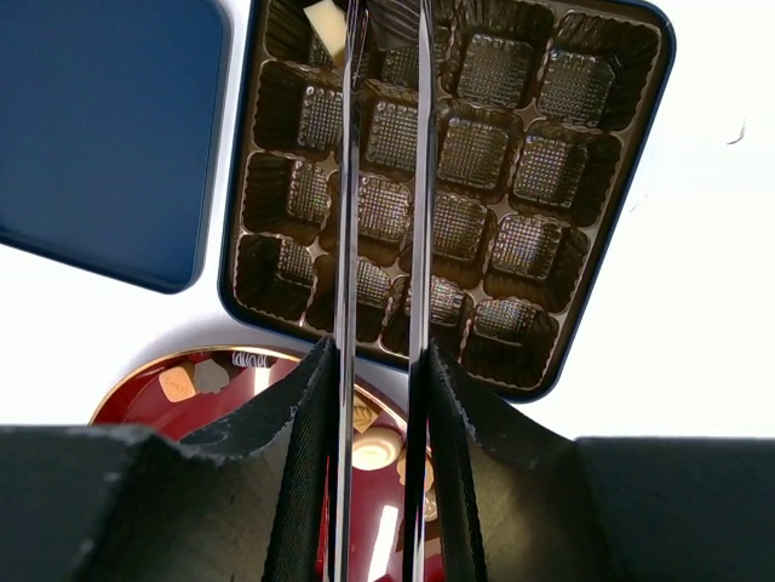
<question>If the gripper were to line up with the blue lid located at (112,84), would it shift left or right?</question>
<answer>Left.</answer>
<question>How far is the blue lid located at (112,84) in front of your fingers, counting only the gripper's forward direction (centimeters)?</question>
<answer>Roughly 20.5 centimeters.</answer>
